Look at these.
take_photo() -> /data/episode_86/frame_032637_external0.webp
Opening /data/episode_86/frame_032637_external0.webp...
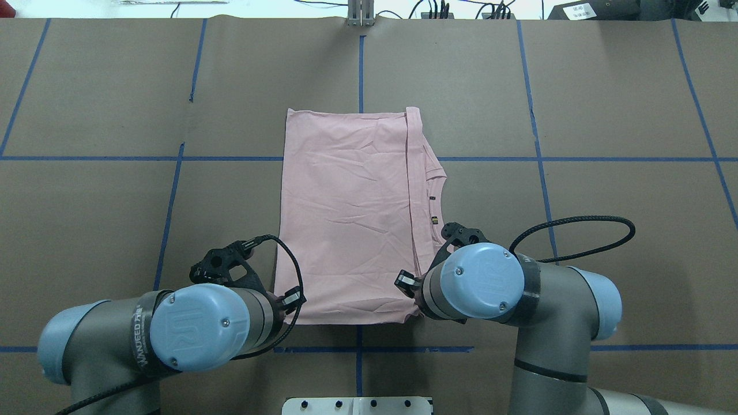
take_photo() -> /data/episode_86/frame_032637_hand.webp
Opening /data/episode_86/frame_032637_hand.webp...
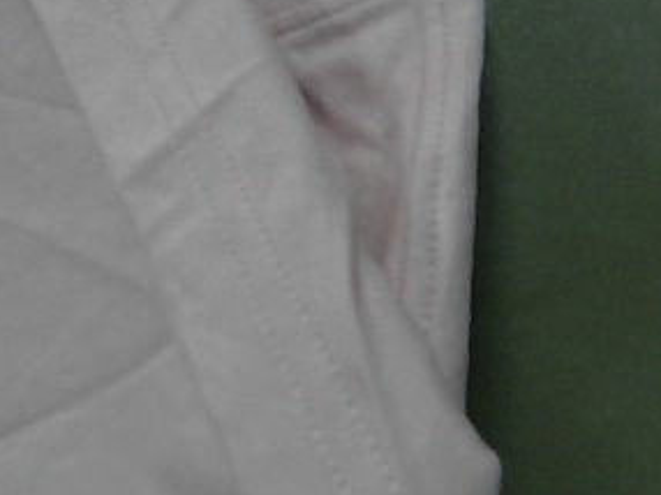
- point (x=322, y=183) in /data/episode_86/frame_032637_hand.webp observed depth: 7.5 inches
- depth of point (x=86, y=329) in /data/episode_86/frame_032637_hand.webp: 8.4 inches
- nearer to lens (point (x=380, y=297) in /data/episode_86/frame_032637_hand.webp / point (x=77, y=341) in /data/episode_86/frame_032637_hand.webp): Point (x=380, y=297) in /data/episode_86/frame_032637_hand.webp
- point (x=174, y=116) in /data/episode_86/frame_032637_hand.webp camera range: 7.9 inches
